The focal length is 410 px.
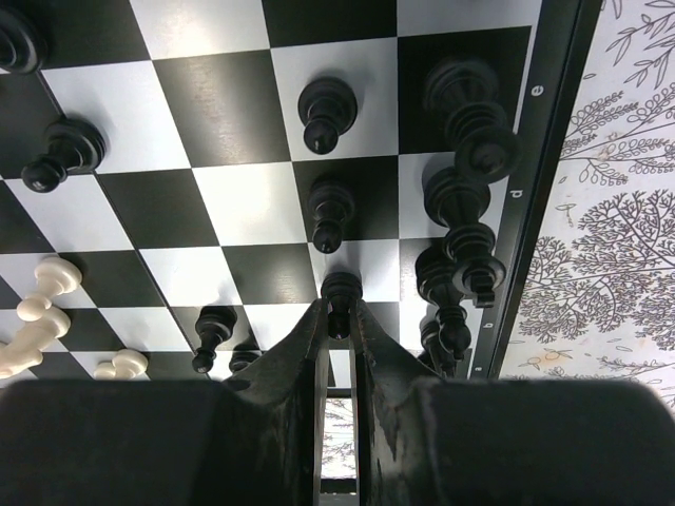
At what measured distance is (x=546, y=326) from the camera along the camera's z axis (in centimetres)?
19.3

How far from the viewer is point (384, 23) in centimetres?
9.8

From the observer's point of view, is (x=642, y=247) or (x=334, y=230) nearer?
(x=334, y=230)

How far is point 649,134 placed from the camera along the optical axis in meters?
0.13

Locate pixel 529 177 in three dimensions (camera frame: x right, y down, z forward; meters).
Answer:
(0.056, -0.024, 0.123)

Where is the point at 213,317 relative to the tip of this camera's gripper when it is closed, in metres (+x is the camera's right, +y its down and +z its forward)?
(-0.051, 0.006, 0.022)

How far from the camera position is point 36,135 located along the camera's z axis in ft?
0.40

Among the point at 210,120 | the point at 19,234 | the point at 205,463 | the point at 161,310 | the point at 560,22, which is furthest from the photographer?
the point at 161,310

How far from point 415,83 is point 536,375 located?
0.587 ft

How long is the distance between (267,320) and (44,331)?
0.304ft

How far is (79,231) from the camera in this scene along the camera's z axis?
0.15 meters

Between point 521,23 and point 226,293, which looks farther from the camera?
point 226,293

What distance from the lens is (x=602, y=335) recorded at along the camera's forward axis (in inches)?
7.71

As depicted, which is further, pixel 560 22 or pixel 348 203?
pixel 348 203

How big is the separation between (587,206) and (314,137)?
0.360 ft

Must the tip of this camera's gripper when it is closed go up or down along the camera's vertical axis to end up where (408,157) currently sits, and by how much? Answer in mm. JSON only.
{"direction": "up", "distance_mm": 49}

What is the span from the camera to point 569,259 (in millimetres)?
165

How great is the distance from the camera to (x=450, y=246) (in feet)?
0.35

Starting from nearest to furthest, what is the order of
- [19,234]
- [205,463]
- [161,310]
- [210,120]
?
[205,463] → [210,120] → [19,234] → [161,310]

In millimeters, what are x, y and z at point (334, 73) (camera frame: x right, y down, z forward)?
(-2, -48, 106)

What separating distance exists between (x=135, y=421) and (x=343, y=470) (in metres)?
0.33

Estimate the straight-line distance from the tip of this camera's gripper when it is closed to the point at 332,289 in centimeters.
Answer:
0.8

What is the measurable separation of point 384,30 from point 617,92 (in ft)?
0.25

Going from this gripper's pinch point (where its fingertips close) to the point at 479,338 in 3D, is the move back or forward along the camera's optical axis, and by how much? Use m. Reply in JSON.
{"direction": "forward", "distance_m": 0.026}

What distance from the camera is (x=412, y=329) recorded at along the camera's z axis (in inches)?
6.84

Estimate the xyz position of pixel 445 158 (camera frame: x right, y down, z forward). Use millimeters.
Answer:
(30, -29, 120)

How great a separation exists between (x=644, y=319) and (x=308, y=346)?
0.17m
